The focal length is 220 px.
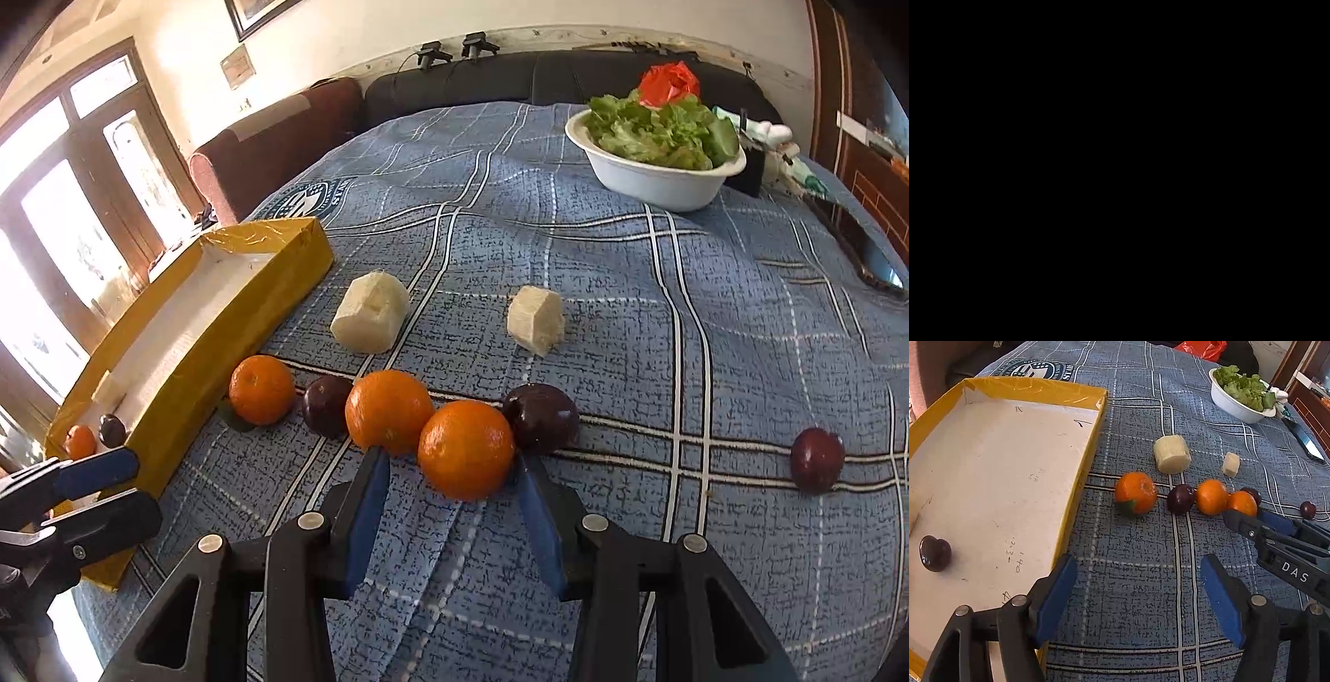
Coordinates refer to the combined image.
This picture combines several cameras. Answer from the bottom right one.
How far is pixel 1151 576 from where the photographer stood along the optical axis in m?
0.16

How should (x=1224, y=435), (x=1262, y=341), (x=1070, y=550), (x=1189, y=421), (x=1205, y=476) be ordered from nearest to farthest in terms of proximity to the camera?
(x=1070, y=550) < (x=1205, y=476) < (x=1189, y=421) < (x=1224, y=435) < (x=1262, y=341)

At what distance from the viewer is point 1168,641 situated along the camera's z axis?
0.445ft

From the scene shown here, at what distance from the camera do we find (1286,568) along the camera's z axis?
10.2cm

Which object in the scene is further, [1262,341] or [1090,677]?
[1262,341]

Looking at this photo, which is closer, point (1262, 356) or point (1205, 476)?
point (1205, 476)

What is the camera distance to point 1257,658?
4.2 centimetres

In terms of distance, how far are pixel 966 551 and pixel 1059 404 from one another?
0.21m

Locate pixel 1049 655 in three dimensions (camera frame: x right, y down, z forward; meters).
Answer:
(-0.050, 0.099, 0.118)

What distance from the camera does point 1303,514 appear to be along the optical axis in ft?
0.75

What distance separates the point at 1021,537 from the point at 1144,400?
250 mm

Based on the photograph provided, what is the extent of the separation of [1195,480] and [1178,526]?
68 mm

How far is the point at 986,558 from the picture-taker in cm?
14.2

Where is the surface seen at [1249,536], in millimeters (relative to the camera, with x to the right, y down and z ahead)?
(107, 23, 155)

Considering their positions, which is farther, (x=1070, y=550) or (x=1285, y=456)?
(x=1285, y=456)

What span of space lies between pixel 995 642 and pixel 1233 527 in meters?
0.21

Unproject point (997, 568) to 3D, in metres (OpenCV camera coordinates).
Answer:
(-0.093, 0.044, 0.141)

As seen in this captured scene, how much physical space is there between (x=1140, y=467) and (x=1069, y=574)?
0.15m

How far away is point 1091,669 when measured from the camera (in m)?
0.12

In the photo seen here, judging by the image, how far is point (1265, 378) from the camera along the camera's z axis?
1.24 metres

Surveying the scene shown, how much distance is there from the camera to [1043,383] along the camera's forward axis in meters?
0.23

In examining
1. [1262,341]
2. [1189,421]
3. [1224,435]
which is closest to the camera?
[1189,421]

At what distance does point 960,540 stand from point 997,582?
51 millimetres
